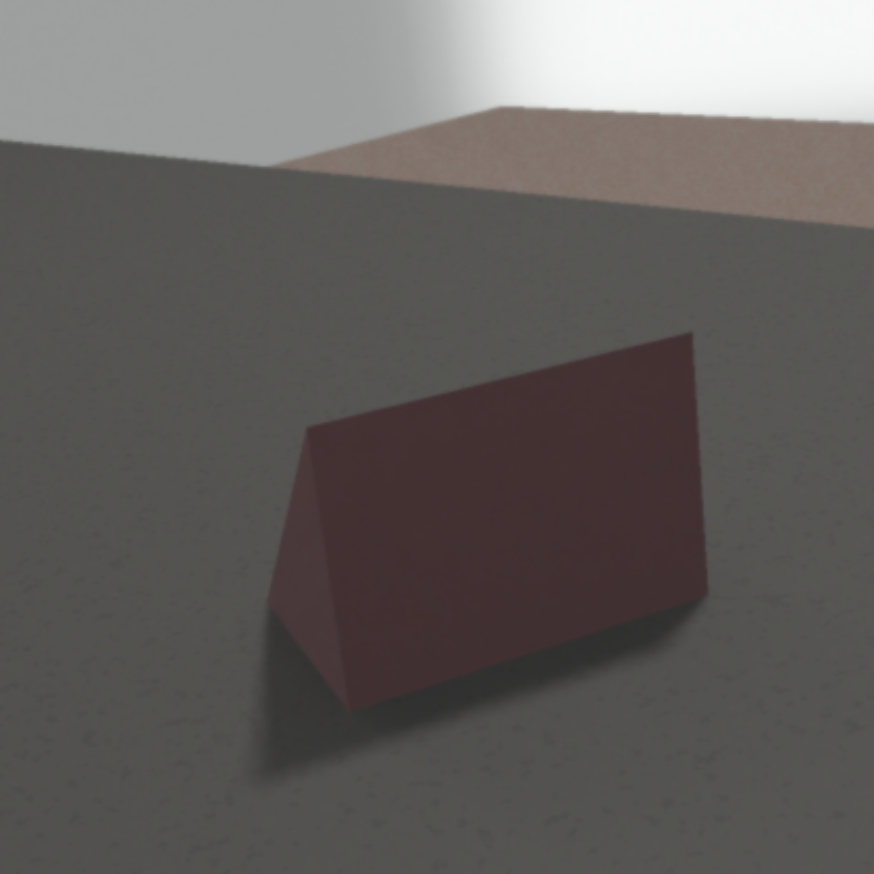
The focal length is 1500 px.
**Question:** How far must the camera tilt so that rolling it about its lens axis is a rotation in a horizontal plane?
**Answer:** 69 deg

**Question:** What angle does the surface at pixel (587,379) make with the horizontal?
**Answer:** 90 deg

